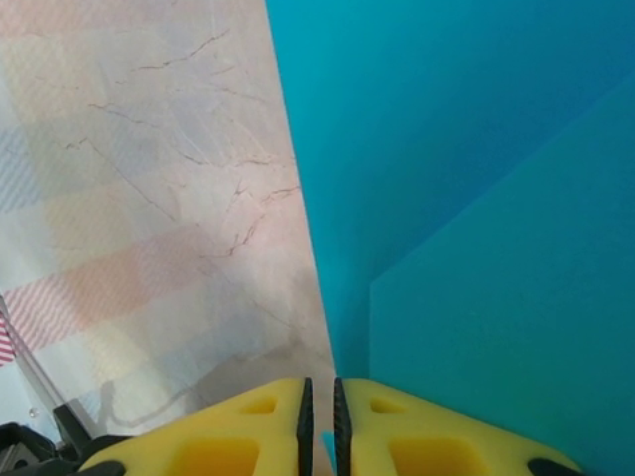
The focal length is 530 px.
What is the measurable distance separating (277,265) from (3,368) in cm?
60.8

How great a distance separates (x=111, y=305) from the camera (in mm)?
227

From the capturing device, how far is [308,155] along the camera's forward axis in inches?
3.35

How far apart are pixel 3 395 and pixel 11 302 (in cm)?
18.9

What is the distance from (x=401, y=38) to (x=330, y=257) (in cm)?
3.8

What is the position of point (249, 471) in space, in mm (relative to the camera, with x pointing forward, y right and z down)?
(69, -9, 30)

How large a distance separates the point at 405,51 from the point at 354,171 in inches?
0.78

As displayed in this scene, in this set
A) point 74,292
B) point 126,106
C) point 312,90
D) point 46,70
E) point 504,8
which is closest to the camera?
point 504,8

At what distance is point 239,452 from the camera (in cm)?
7.0

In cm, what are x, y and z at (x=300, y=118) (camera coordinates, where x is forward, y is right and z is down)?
(8.4, -0.3, -1.9)

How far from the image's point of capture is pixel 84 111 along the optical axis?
0.568ft

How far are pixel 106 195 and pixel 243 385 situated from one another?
0.280 ft

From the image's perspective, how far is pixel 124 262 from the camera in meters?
0.194

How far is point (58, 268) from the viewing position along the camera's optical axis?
0.281m

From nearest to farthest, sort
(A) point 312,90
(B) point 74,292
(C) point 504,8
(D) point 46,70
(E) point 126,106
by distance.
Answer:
(C) point 504,8
(A) point 312,90
(E) point 126,106
(D) point 46,70
(B) point 74,292

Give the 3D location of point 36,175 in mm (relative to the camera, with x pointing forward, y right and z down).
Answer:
(251, -136, -30)

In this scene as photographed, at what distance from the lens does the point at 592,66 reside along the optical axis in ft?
0.164

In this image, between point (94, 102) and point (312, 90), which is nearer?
point (312, 90)

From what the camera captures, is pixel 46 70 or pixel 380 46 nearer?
pixel 380 46

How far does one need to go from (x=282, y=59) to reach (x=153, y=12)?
0.054 meters

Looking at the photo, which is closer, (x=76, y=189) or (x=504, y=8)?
(x=504, y=8)

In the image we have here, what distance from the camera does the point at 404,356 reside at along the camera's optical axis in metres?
0.080

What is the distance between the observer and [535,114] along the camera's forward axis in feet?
0.182
